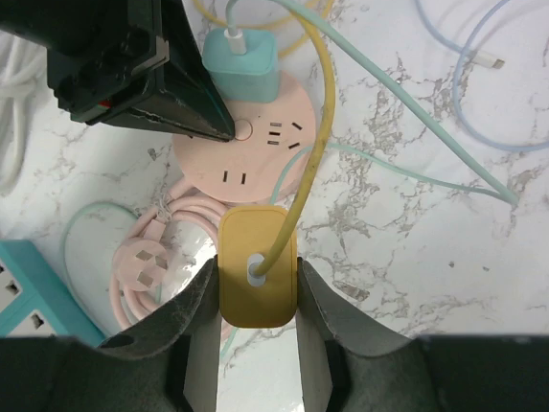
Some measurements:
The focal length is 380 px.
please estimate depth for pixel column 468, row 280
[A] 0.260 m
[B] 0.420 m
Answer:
[A] 0.260 m
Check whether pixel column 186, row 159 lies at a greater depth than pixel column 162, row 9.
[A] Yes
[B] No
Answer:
[A] Yes
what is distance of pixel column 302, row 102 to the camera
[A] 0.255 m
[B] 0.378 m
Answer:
[A] 0.255 m
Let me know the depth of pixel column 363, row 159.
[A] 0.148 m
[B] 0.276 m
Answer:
[B] 0.276 m
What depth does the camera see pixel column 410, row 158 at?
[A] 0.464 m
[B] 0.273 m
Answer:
[B] 0.273 m
